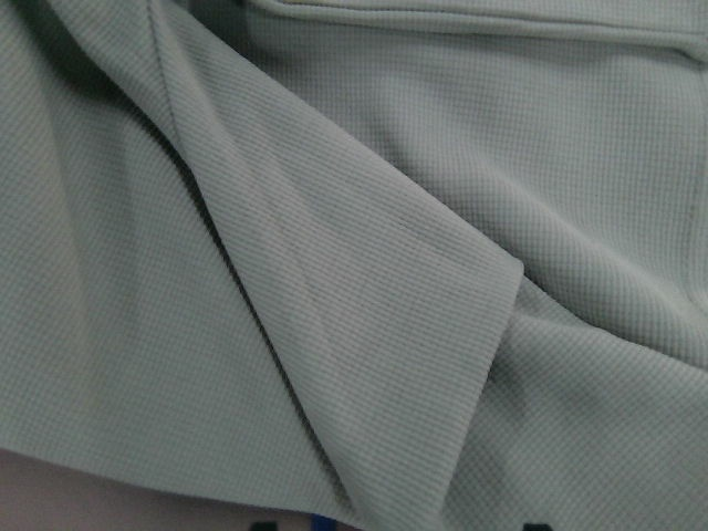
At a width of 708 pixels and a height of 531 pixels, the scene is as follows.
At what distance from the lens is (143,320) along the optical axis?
18.1cm

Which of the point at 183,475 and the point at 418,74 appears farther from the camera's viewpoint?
the point at 418,74

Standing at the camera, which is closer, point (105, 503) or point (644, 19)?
point (105, 503)

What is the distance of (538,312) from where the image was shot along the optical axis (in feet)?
0.61

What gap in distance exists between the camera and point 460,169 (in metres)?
0.19

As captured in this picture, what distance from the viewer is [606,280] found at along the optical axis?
0.18m

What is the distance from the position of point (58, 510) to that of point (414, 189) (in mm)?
168

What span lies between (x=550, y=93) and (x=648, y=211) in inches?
2.28

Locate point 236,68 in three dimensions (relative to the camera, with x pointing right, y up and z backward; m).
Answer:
(-0.045, 0.074, -0.194)

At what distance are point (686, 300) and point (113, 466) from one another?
0.691 feet

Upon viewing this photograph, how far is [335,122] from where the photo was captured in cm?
19.2

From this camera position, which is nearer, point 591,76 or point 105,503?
point 105,503

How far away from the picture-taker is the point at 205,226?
0.18 metres

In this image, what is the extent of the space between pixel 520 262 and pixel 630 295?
41 mm

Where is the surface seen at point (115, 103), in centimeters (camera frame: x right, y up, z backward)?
(-8.9, 6.0, -19.0)

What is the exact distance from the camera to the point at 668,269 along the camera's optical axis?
0.19 m

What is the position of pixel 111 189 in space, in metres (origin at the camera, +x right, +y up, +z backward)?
(-0.090, 0.027, -0.188)

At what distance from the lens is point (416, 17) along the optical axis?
0.648ft

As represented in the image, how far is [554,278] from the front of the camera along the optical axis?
0.19m

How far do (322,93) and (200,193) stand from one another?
5.9 cm
